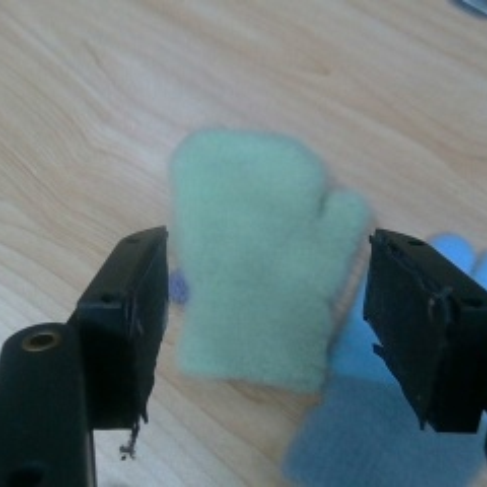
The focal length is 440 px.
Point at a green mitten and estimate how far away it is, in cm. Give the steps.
Location: (256, 256)
Edge pixels: (240, 378), (280, 134)
Apparent size = √((280 − 240)² + (378 − 134)²) = 247 px
Actual size ≈ 10.6 cm
Distance = focal length × actual size / apparent size = 440 × 10.6 / 247 = 18.9 cm
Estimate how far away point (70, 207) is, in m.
0.21
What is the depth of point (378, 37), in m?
0.24
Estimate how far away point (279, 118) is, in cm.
22.6
